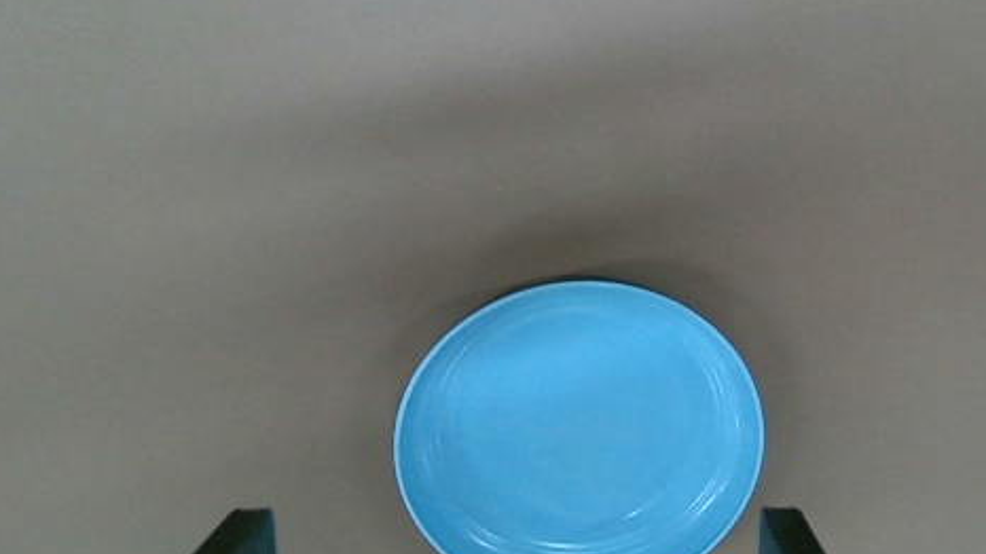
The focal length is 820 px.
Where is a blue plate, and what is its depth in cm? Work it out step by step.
Position in the image: (580, 423)
Opposite edges: (396, 441), (762, 441)
Size in pixels = 762 - 396 = 366 px
Physical size ~ 19.6 cm
Depth = focal length * physical size / size in pixels = 820 * 19.6 / 366 = 43.9 cm
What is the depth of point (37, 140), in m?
0.395
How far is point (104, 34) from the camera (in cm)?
38.3
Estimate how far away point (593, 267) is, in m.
0.433
